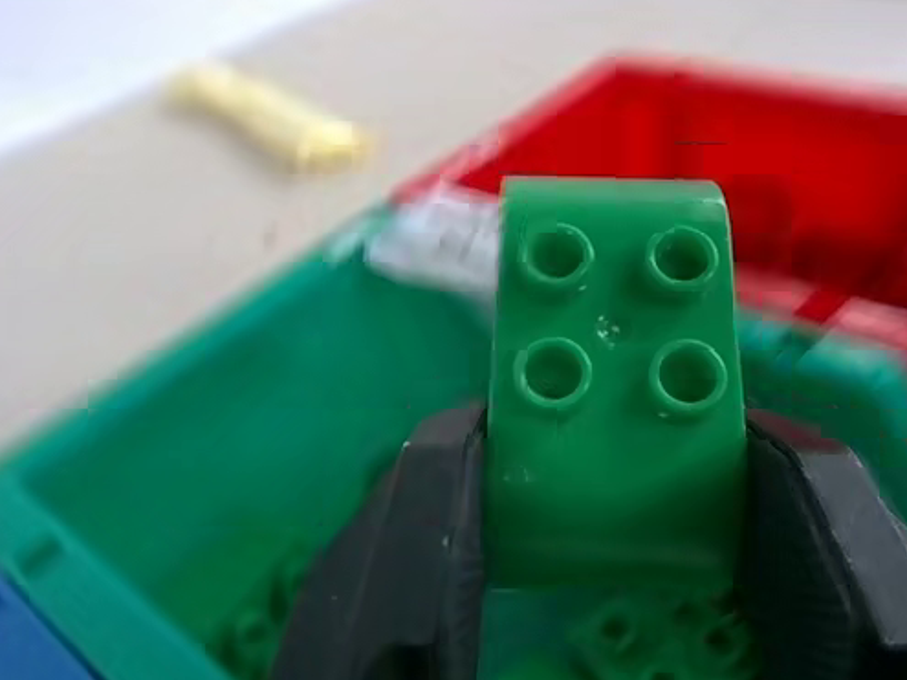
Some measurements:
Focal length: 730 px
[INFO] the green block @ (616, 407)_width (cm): 3.0
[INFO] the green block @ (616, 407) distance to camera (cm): 8.5
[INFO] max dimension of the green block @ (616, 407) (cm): 5.1
